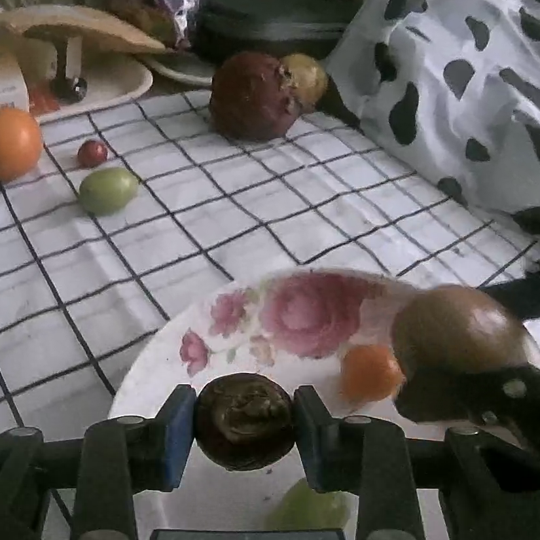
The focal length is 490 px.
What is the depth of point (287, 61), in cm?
42.3
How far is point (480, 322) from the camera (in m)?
0.158
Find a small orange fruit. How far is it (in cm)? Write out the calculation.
Pixel: (371, 372)
Endpoints: (362, 344), (376, 401)
Size in the image = √((376 - 362)² + (401 - 344)²) = 59 px
True size ≈ 2.7 cm
Distance from the camera = focal length · true size / size in the image = 490 · 2.7 / 59 = 22.4 cm
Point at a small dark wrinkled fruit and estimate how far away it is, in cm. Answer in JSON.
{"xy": [244, 421], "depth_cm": 13.6}
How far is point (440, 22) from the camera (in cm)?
44.2
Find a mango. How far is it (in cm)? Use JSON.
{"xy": [459, 332], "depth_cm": 15.9}
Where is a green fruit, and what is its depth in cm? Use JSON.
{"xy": [307, 507], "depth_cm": 16.4}
